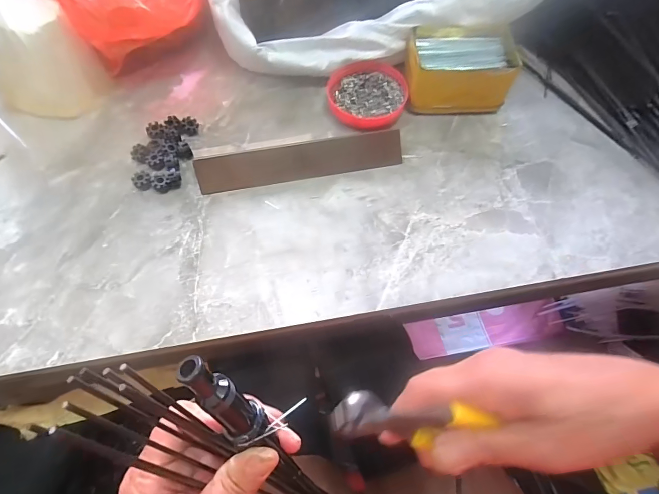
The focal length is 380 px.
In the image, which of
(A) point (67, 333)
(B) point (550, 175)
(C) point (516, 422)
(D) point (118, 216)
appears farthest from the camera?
(B) point (550, 175)

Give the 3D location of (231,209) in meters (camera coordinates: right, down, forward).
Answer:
(-0.102, -0.039, 0.396)

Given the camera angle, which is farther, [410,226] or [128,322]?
[410,226]

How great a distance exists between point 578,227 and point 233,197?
350mm

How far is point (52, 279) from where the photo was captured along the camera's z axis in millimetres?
358

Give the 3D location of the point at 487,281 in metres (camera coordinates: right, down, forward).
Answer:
(0.147, 0.033, 0.363)

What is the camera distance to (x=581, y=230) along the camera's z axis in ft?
1.281

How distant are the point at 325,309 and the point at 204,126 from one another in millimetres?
265

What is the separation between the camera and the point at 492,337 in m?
1.142

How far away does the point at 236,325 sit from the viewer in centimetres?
34.0

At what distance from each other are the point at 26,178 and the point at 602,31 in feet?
2.195

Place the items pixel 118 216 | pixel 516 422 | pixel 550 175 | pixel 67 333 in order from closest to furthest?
pixel 516 422 < pixel 67 333 < pixel 118 216 < pixel 550 175

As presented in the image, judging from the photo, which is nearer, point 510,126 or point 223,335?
point 223,335

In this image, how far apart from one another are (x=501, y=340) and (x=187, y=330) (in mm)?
1037

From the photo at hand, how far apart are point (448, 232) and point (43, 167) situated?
1.439 feet

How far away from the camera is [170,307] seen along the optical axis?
348 mm

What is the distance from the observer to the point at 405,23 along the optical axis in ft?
1.447

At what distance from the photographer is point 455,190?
41.0 centimetres

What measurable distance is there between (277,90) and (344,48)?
9.1 centimetres

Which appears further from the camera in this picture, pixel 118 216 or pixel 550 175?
pixel 550 175

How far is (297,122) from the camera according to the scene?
448mm

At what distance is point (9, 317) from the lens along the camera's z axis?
13.36 inches

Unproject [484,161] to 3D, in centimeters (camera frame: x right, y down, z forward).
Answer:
(16.9, -9.3, 43.0)
